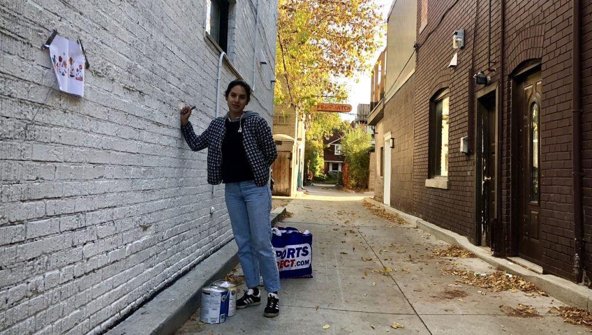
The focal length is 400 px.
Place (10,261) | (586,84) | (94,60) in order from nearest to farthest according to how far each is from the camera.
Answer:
(10,261)
(94,60)
(586,84)

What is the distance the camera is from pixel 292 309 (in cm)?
355

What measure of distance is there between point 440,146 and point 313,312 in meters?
5.98

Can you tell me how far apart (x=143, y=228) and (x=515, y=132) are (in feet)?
14.9

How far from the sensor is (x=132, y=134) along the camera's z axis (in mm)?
2768

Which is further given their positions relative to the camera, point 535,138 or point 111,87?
point 535,138

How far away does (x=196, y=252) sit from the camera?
14.2ft

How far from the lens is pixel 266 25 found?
856 centimetres

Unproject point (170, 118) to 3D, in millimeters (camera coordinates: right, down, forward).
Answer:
(-1078, -419, 3461)

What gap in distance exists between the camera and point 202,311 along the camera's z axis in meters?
3.17

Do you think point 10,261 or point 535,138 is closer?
point 10,261

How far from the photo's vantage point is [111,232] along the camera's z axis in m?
2.53

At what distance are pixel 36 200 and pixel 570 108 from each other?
4.34 metres

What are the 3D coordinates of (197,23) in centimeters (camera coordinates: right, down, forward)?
(-101, -147, 412)

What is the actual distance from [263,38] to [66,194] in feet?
22.6

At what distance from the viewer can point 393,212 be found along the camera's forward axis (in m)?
11.4

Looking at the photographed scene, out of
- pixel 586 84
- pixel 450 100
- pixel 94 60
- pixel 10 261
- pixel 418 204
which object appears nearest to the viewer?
pixel 10 261

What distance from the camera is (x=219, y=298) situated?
3.14 m

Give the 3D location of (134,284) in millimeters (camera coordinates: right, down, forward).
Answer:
(-1141, 827, 2852)

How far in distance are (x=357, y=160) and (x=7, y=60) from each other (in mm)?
25392

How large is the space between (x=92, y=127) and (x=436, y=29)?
25.8ft

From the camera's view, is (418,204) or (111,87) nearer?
(111,87)

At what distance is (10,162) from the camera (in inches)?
67.5
